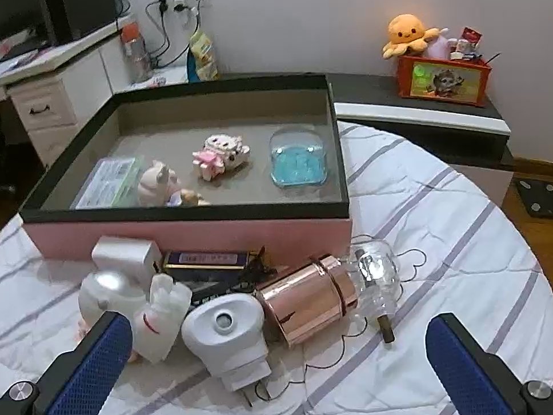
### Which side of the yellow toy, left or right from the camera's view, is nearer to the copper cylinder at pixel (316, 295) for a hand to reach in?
left

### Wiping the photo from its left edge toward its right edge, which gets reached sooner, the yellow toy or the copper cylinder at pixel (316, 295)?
the copper cylinder

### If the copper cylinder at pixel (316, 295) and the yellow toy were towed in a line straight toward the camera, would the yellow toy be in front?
no

